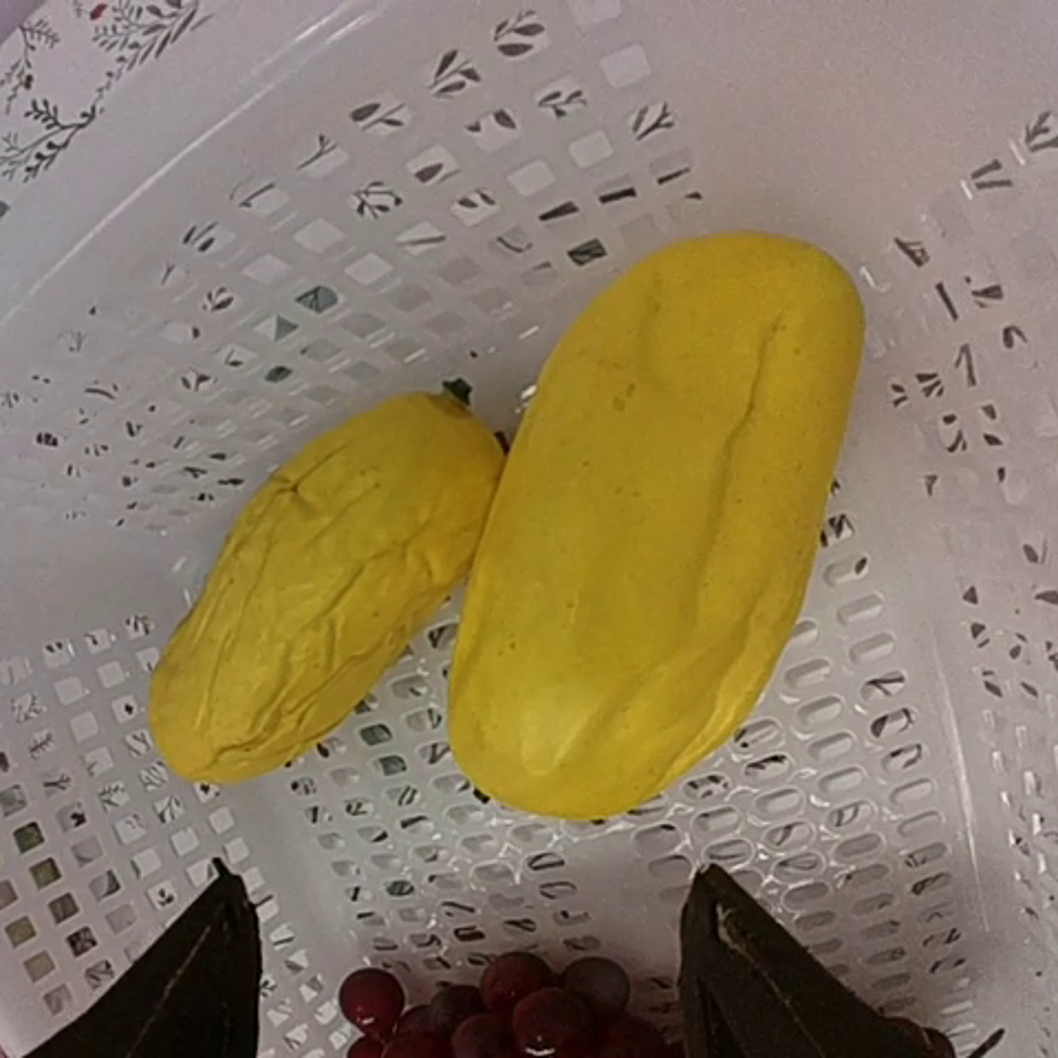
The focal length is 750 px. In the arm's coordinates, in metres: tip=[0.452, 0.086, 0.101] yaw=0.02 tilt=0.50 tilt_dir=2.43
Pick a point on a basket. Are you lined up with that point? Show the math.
Basket: at (922, 832)
Going straight down, the gripper lands at: (540, 800)
Gap right in the picture ~ 0.082 m
Gap up in the picture ~ -0.031 m
Picture right, in the arm's axes = (cos(yaw), sin(yaw)) = (cos(0.02), sin(0.02)) = (1.000, 0.020)
Picture up, in the arm's axes = (-sin(yaw), cos(yaw)) = (-0.020, 1.000)
Move = gap right * picture right + gap up * picture up = 0.082 * (1.000, 0.020) + (-0.031) * (-0.020, 1.000) = (0.083, -0.029) m
New position = tip + move = (0.452, 0.086) + (0.083, -0.029) = (0.535, 0.057) m
Distance to move = sqrt(0.083**2 + (-0.029)**2) = 0.088 m
Lined up (within 0.02 m)? 0.088 >= 0.02, so no
